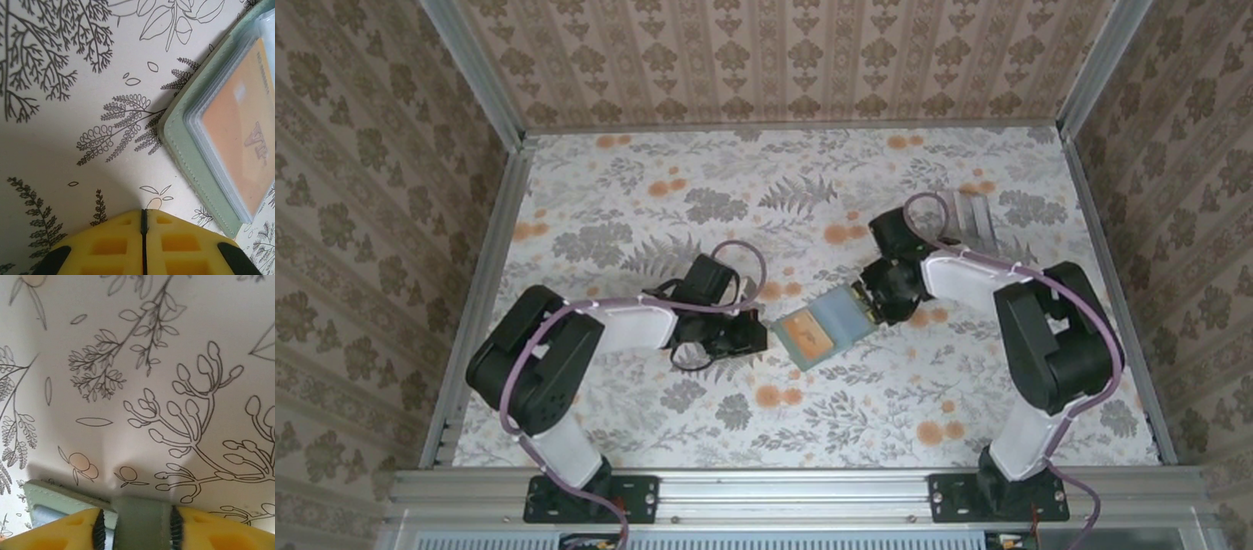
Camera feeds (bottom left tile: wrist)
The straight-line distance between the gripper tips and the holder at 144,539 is 0.8 centimeters.
